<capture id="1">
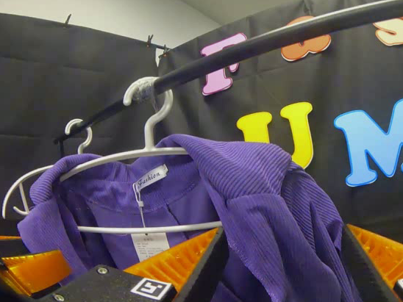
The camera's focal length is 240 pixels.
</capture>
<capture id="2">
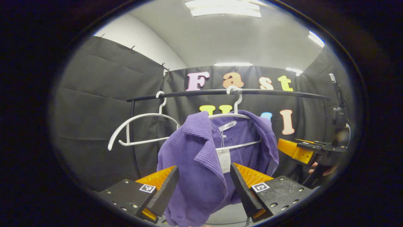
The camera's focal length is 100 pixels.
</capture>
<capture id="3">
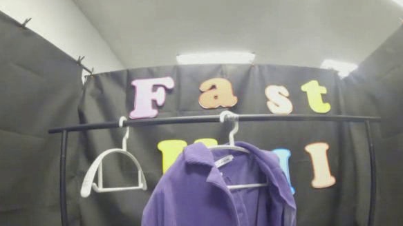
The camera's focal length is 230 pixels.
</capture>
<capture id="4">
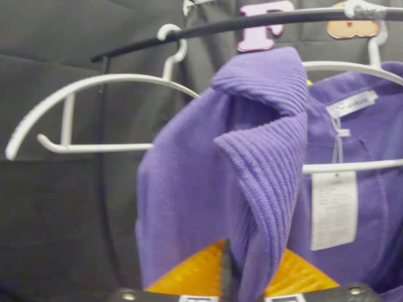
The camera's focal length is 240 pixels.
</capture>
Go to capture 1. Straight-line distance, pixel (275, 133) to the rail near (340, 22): 749 mm.
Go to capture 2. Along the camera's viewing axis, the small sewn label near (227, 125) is 271 mm out.
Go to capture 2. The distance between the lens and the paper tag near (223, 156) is 240 mm.
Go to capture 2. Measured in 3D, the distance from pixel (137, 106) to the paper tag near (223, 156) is 1015 mm.
